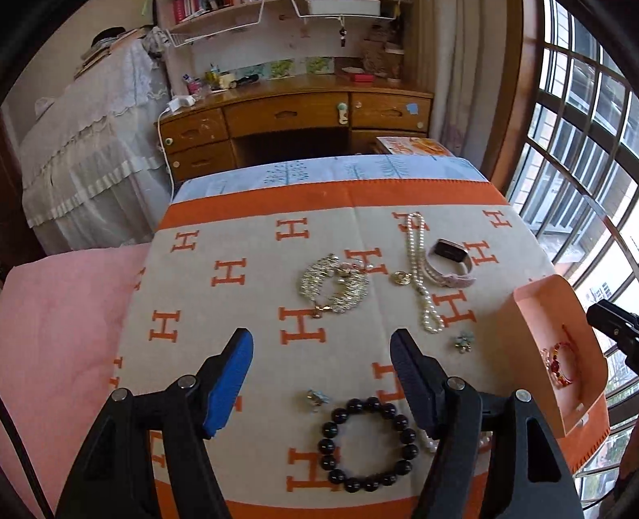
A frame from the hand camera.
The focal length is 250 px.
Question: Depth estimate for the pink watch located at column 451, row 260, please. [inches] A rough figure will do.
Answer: 12 in.

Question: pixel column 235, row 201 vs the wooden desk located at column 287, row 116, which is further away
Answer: The wooden desk located at column 287, row 116.

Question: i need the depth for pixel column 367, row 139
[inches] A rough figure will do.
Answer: 37 in.

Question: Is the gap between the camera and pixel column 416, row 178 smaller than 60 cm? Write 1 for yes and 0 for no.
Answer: 1

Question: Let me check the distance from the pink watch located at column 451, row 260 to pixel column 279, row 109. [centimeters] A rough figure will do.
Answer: 86 cm.

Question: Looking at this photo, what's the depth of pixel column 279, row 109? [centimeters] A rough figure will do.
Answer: 84 cm.

